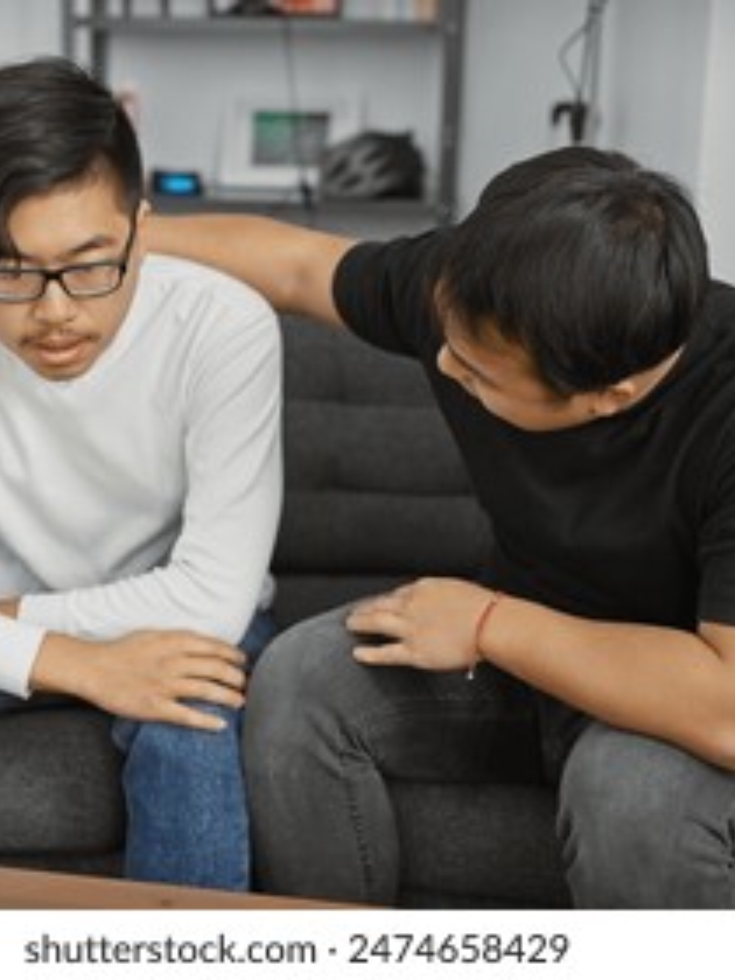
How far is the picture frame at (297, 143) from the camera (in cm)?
416.8
